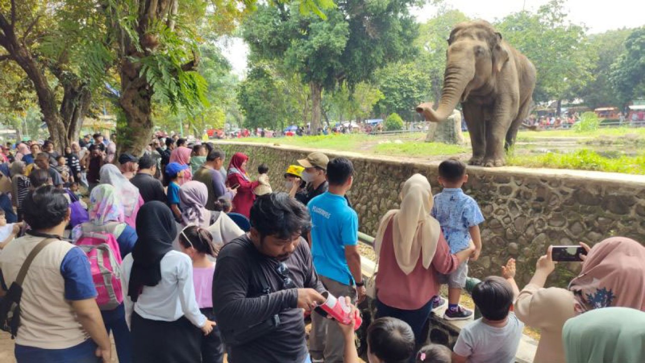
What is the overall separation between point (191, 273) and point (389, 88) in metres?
35.2

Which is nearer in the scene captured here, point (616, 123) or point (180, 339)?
point (180, 339)

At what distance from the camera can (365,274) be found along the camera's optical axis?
4.23 metres

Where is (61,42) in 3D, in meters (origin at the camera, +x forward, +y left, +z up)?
(5.69, 3.56, 1.89)

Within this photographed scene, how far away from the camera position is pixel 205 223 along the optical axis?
13.2 ft

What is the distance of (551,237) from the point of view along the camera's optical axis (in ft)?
17.2

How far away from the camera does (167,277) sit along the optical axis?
2354mm

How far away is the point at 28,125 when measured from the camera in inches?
2223

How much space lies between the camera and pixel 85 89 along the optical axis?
11656 mm

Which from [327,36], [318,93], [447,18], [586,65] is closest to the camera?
[327,36]

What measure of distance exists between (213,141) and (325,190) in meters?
20.6

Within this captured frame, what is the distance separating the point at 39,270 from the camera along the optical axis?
2.13 meters

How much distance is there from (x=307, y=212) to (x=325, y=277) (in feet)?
4.80

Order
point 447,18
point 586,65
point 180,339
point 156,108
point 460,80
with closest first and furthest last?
point 180,339
point 460,80
point 156,108
point 586,65
point 447,18

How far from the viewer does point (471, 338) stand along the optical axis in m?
2.24

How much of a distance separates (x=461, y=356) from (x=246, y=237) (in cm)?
136

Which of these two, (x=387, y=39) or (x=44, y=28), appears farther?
(x=387, y=39)

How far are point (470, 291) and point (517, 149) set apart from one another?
265 inches

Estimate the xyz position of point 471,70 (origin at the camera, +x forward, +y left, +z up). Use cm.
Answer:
(610, -218, 161)

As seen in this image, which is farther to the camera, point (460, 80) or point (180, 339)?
point (460, 80)

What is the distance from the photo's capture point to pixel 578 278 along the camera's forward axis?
1.88m

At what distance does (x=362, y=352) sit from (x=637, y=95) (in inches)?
1421

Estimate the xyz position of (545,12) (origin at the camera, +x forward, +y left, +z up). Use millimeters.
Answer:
(28141, -15046, 11348)
